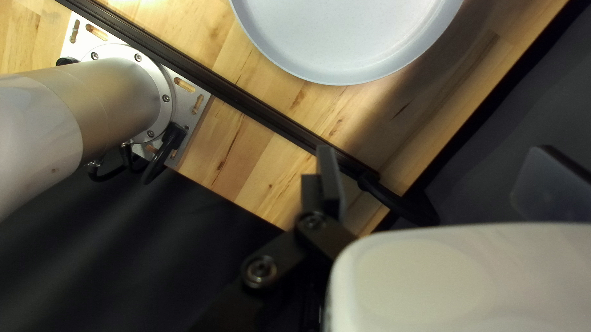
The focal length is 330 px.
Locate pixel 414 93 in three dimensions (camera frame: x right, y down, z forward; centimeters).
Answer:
(14.4, -8.4, 38.7)

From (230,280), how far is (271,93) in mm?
249

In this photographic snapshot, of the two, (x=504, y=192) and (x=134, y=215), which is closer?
(x=504, y=192)

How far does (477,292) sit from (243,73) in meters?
0.374

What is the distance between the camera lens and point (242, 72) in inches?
15.68

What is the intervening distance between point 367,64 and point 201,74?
19.5cm

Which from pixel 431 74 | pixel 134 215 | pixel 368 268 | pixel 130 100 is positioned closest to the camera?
pixel 368 268

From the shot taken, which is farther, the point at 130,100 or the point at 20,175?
the point at 130,100

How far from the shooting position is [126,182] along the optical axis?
1.582ft

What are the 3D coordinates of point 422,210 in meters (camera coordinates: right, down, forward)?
(0.154, 0.055, 0.386)

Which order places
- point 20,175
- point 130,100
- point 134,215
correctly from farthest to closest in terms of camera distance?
point 134,215 → point 130,100 → point 20,175

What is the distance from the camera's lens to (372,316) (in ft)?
0.203

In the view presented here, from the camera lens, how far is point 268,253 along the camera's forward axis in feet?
0.322

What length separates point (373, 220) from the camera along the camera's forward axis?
45.7 centimetres

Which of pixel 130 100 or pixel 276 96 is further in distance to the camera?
pixel 276 96

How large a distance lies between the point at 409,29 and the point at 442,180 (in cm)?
19.1

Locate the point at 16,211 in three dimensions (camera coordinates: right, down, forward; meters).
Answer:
(-0.350, 0.060, 0.414)

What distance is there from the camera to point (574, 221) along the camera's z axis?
0.114m

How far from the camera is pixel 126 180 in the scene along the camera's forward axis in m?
0.482

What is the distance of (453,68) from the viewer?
371 mm

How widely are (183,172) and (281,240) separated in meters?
0.388

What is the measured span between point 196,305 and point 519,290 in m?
0.402

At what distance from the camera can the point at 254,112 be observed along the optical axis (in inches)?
15.57
